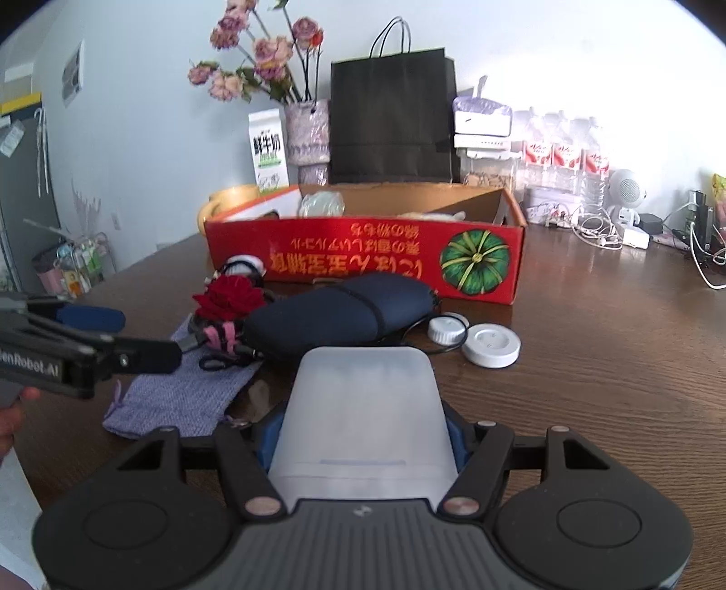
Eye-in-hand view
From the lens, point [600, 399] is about 6.8 inches away.
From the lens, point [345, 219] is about 11.1 inches away.
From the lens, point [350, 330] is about 8.1 inches away.
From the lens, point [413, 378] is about 4.8 inches away.
